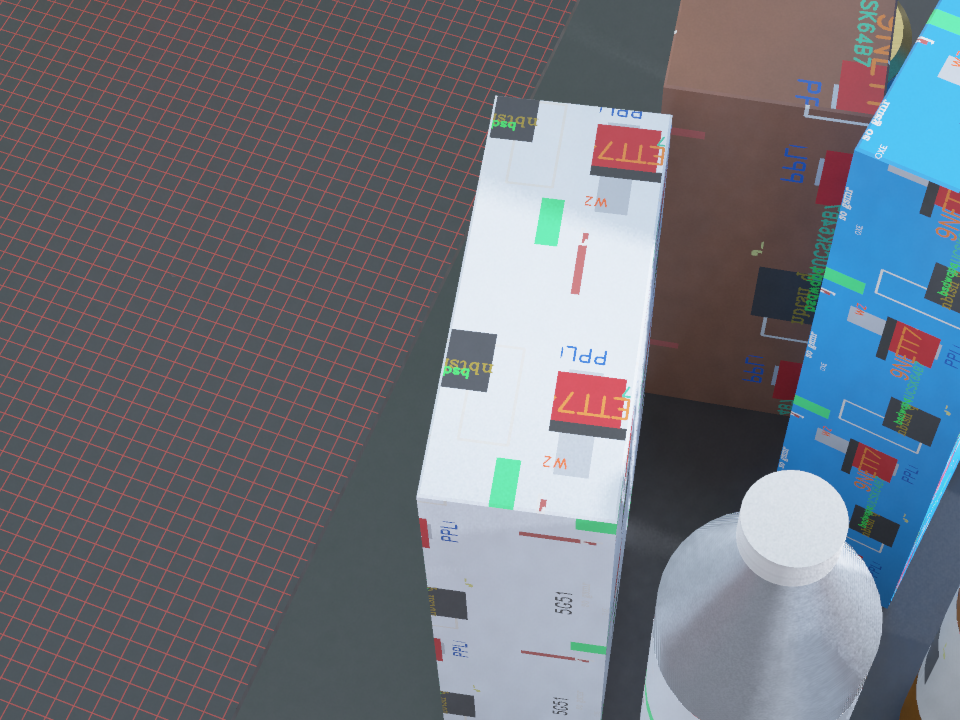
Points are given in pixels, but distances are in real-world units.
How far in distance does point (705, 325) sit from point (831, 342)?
13.0cm

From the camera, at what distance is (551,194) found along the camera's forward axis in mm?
604

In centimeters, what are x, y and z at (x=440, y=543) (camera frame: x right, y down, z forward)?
(-1.2, 5.6, 57.7)

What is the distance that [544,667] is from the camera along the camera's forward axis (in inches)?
25.70

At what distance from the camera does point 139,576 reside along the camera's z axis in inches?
64.45

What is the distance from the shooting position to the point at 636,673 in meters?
0.731

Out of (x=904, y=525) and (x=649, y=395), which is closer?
(x=904, y=525)

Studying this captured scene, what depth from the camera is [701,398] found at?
0.788 m

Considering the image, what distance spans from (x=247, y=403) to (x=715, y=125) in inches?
44.71

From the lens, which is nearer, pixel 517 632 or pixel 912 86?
pixel 912 86

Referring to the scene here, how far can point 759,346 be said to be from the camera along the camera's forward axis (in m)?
0.743

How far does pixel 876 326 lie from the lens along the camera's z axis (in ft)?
1.938

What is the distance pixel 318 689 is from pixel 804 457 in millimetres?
208

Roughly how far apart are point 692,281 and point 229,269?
1.130 meters

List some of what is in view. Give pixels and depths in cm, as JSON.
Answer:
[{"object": "bottle", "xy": [765, 612], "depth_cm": 54.3}]

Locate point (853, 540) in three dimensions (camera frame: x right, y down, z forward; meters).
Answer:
(0.141, 0.068, 0.710)

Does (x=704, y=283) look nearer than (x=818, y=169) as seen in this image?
No

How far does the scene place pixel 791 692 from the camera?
0.558 meters
